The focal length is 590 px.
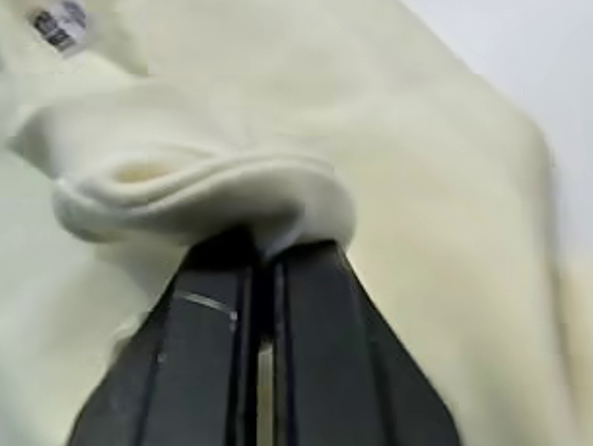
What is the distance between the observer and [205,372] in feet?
0.210

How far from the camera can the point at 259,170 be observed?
0.254 feet

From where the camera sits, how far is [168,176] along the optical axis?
0.080 metres

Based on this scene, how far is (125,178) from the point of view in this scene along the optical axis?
81 millimetres

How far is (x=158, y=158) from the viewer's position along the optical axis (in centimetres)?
8.3

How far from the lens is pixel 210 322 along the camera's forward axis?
0.069m

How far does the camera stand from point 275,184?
0.078m

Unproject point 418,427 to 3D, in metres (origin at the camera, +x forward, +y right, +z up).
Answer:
(0.061, 0.012, -0.021)

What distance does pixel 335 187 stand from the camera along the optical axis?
0.086 m

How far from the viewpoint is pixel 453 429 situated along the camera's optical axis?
62 millimetres
